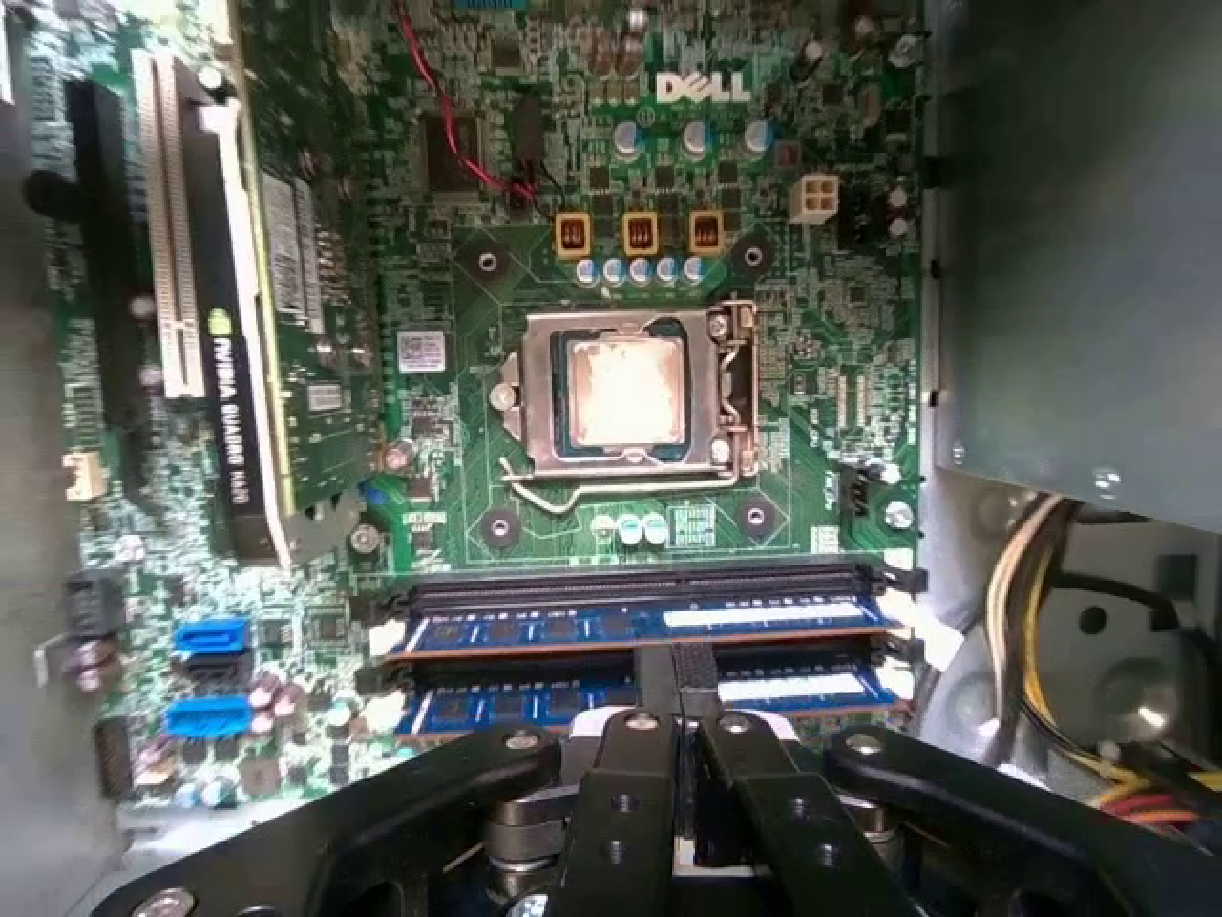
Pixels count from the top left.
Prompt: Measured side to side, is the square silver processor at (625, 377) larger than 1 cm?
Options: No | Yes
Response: Yes

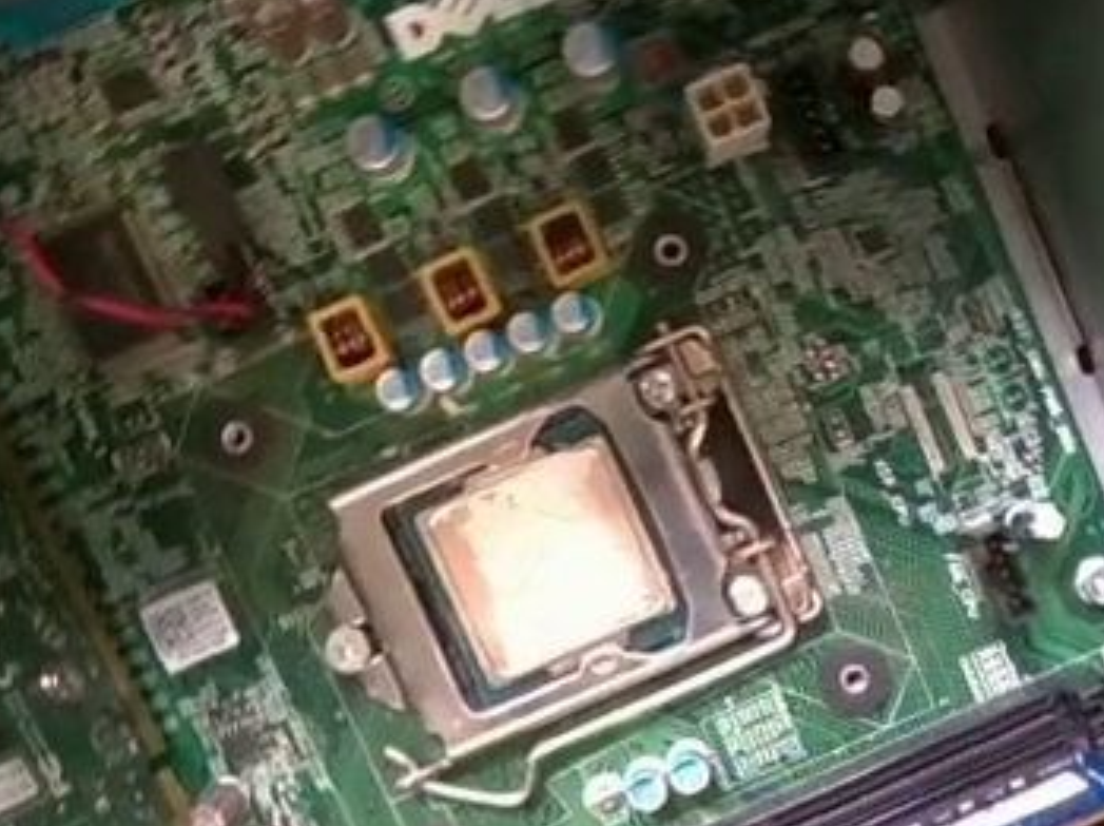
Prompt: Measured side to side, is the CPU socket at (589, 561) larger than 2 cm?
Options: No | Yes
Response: Yes

